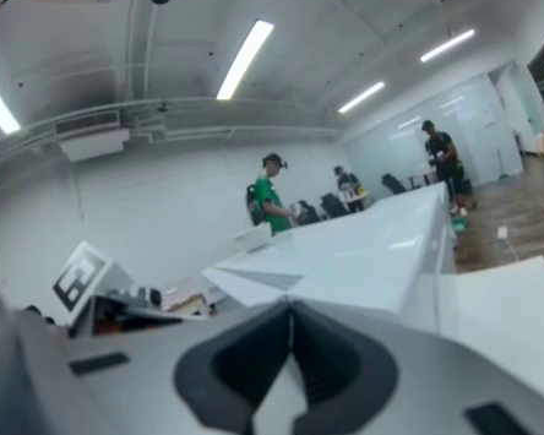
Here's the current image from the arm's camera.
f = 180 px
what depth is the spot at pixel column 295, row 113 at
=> 176.5 in
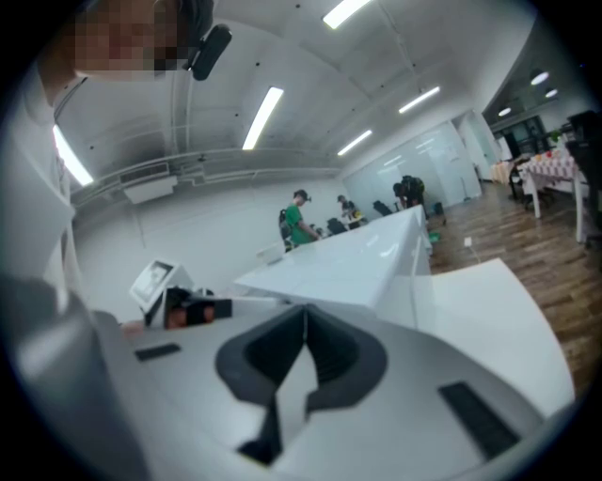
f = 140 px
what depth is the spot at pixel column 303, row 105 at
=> 103.7 in
